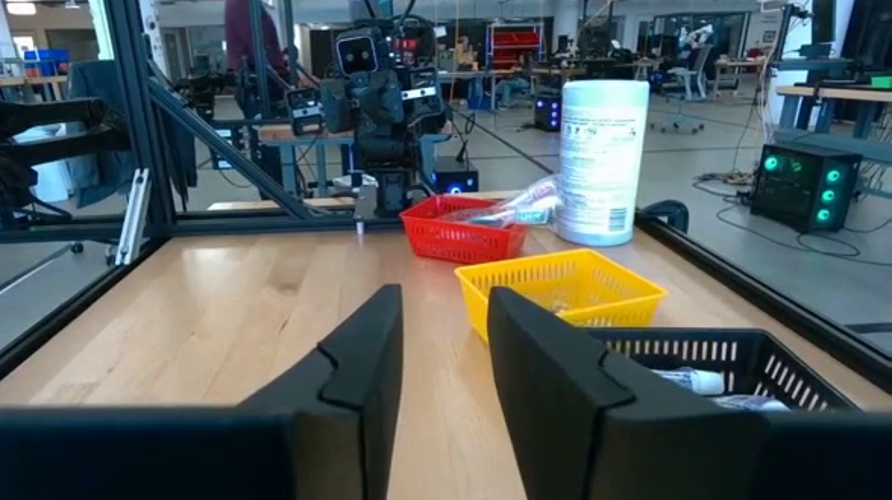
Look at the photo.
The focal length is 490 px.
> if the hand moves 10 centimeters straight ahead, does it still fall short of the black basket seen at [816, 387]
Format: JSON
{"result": true}
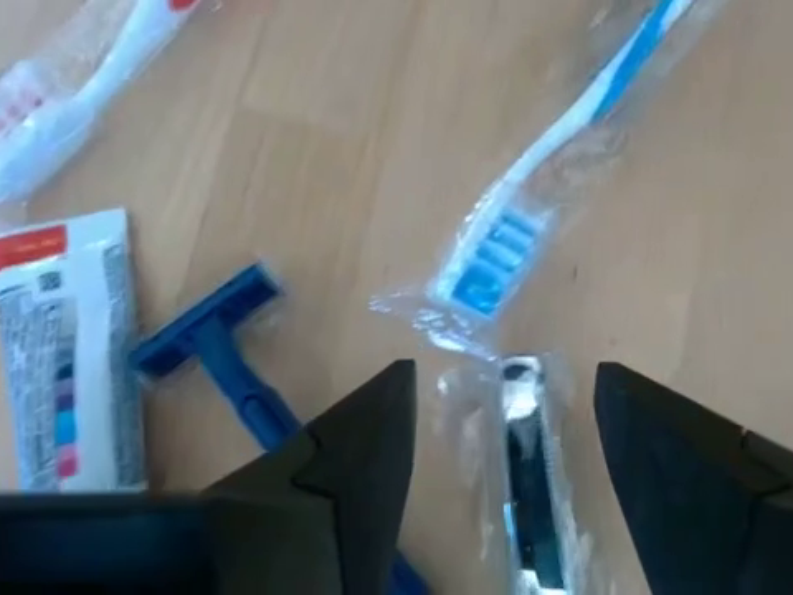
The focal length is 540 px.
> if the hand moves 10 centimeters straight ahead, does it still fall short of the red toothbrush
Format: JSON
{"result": false}
